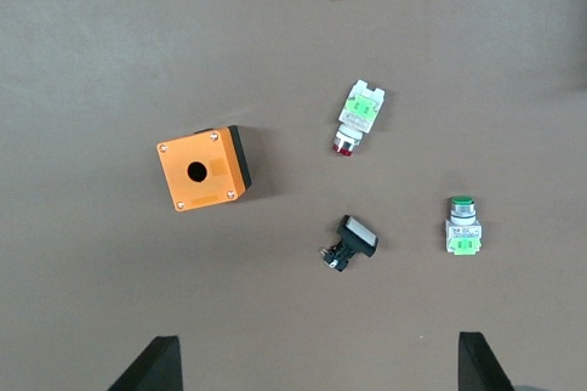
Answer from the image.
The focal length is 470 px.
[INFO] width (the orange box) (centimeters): 8.5
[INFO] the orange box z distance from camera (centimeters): 49.6
